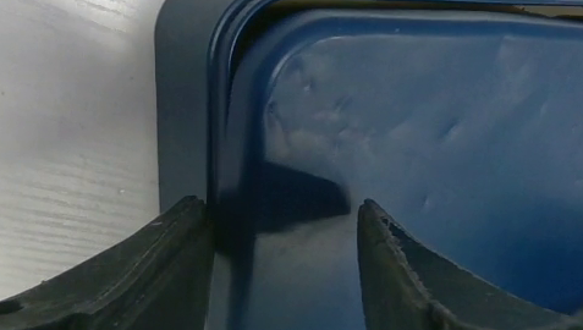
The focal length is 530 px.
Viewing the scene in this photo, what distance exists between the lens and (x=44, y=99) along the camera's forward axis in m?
0.170

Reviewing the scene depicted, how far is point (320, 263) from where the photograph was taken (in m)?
0.153

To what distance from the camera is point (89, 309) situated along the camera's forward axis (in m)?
0.073

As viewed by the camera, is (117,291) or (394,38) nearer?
(117,291)

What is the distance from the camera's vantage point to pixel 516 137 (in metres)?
0.174

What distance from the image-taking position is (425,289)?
0.083 meters

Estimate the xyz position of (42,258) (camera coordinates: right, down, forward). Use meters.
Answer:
(-0.087, 0.033, 0.186)

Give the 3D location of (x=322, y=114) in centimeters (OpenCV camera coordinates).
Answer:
(0.8, -1.3, 13.6)

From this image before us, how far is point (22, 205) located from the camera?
177mm

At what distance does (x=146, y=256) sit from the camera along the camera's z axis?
99mm

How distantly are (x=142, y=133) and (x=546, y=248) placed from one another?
16.2 cm

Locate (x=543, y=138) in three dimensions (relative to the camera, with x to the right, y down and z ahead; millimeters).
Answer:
(87, -9, 181)

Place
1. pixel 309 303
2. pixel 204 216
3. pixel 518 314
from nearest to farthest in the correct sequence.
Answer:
pixel 518 314 < pixel 204 216 < pixel 309 303

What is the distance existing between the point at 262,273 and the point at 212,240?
17 millimetres

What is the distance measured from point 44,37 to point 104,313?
12.1 cm

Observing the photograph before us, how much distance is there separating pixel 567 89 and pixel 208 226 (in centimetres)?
13.0

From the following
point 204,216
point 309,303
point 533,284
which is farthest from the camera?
point 533,284

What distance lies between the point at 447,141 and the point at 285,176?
0.180ft

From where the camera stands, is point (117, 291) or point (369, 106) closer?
point (117, 291)

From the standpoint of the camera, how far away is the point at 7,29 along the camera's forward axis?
15.8cm

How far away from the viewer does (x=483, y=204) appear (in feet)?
0.587

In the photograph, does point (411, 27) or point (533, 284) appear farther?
point (533, 284)
